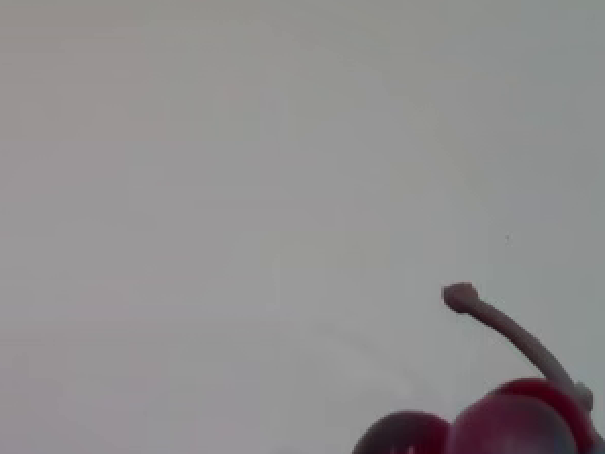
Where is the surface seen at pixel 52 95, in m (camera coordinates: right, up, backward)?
(-0.069, 0.036, -0.346)

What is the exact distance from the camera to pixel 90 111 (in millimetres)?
342

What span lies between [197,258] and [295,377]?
0.044 metres

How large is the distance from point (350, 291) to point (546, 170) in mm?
68

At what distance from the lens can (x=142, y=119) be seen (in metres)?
0.340

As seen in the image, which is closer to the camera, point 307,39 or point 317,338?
point 317,338

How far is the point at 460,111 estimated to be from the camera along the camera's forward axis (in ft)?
1.131

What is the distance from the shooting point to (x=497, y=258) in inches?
12.07

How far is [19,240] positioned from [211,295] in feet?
0.171

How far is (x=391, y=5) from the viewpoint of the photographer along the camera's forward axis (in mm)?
370

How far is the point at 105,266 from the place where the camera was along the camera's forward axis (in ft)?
0.994

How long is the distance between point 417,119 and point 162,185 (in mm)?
73

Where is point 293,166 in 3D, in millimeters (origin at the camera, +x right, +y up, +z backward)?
(-2, 16, -329)

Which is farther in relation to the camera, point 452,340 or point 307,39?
point 307,39

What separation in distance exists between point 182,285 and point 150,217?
0.082ft

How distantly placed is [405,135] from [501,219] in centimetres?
3.9

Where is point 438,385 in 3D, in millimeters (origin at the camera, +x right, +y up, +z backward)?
(31, -36, -281)

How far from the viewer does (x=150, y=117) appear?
0.341 metres

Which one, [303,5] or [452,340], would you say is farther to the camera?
[303,5]

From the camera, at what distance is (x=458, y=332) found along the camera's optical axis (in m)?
0.290

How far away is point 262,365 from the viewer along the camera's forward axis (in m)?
0.283
